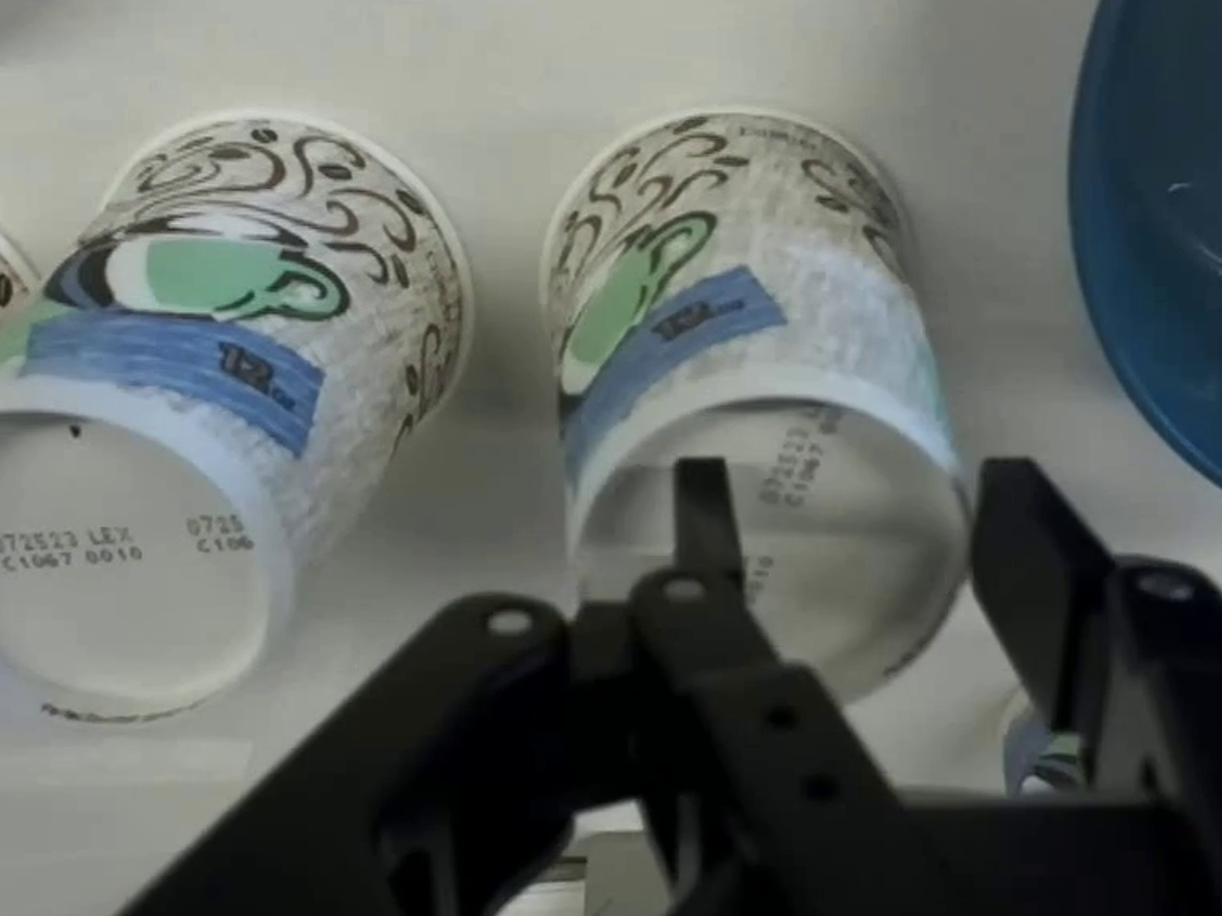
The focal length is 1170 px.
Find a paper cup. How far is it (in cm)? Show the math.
Pixel: (146, 462)
Edges: (36, 307), (327, 545)
Size in the image = sqrt((327 - 36)^2 + (545 - 307)^2) = 376 px
Actual size: about 5.9 cm
Depth = focal length * actual size / size in the image = 1170 * 5.9 / 376 = 18.4 cm
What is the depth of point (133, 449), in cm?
16.8
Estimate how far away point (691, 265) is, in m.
0.203
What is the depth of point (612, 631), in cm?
12.7
